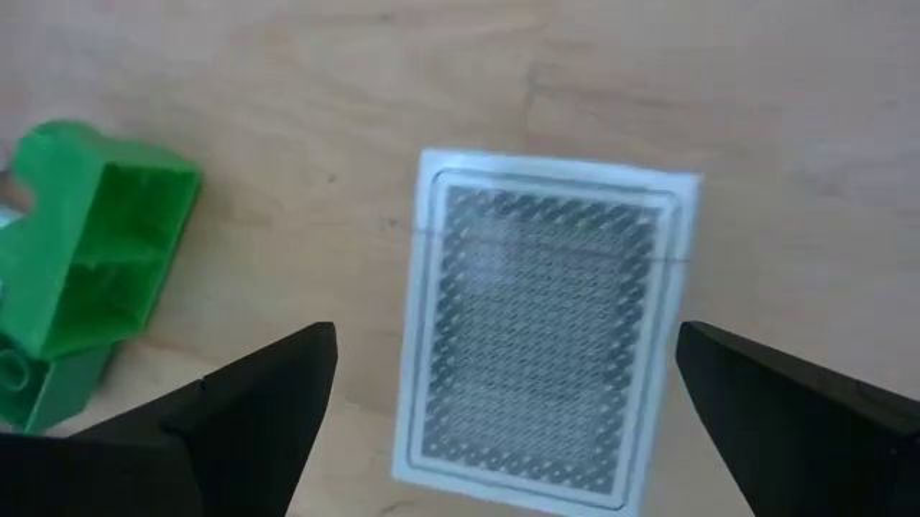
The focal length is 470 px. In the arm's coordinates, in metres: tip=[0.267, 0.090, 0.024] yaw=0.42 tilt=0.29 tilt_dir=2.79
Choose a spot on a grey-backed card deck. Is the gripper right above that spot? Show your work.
Grey-backed card deck: at (544, 329)
Going straight down, the gripper lands at: (511, 326)
Offset right in the image ≈ 0.009 m
Offset up in the image ≈ -0.001 m
Image right, in the arm's axes = (cos(yaw), sin(yaw)) = (cos(0.42), sin(0.42)) = (0.913, 0.408)
Image up, in the arm's axes = (-sin(yaw), cos(yaw)) = (-0.408, 0.913)
Move = offset right · image right + offset up · image up = 0.009 · (0.913, 0.408) + (-0.001) · (-0.408, 0.913) = (0.009, 0.003) m
Target = tip + move = (0.267, 0.090) + (0.009, 0.003) = (0.276, 0.093) m
Distance to move = √(0.009² + 0.003²) = 0.009 m
Lined up (within 0.02 m)? 0.009 < 0.02, so yes
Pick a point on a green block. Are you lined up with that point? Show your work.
Green block: at (79, 273)
Going straight down, the gripper lands at: (511, 326)
Offset right in the image ≈ -0.124 m
Offset up in the image ≈ 0.010 m
Image right, in the arm's axes = (cos(yaw), sin(yaw)) = (cos(0.42), sin(0.42)) = (0.913, 0.408)
Image up, in the arm's axes = (-sin(yaw), cos(yaw)) = (-0.408, 0.913)
Move = offset right · image right + offset up · image up = -0.124 · (0.913, 0.408) + 0.010 · (-0.408, 0.913) = (-0.117, -0.041) m
Target = tip + move = (0.267, 0.090) + (-0.117, -0.041) = (0.150, 0.049) m
Distance to move = √((-0.117)² + (-0.041)²) = 0.124 m
Lined up (within 0.02 m)? 0.124 ≥ 0.02, so no
